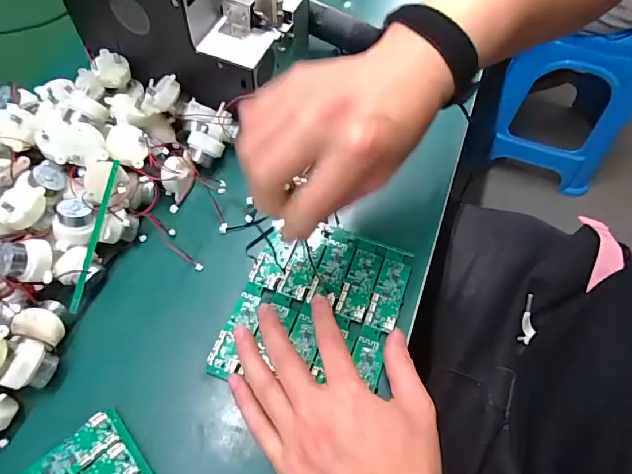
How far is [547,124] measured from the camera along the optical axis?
1380 mm

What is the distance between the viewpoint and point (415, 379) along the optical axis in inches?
11.76

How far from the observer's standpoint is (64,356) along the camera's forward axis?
1.055 feet

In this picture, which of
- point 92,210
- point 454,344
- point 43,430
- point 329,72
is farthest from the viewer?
point 454,344

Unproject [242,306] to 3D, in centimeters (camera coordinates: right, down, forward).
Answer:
(-5.7, 5.4, 33.8)

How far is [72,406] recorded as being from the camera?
30.1 centimetres

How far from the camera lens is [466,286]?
48.4 centimetres

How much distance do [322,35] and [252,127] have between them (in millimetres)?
279

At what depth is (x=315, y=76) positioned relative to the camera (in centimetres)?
24.9

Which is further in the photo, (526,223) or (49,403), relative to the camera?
(526,223)

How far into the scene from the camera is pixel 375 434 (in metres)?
0.26

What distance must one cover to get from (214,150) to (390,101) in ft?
0.66

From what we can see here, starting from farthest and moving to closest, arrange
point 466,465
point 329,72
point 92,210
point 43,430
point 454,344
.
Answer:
point 454,344, point 466,465, point 92,210, point 43,430, point 329,72

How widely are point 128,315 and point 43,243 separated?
0.08m

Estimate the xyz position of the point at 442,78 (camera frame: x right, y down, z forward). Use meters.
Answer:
(0.076, -0.095, 0.262)

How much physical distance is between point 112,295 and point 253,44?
0.24m

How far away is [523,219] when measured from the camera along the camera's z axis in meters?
0.51

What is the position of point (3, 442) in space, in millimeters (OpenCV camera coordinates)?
(-207, 136, 289)

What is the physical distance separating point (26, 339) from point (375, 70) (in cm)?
29.0

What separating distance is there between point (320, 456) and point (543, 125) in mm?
1418

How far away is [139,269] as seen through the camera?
0.36m

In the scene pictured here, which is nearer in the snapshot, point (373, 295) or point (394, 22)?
point (394, 22)

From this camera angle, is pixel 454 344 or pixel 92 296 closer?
pixel 92 296
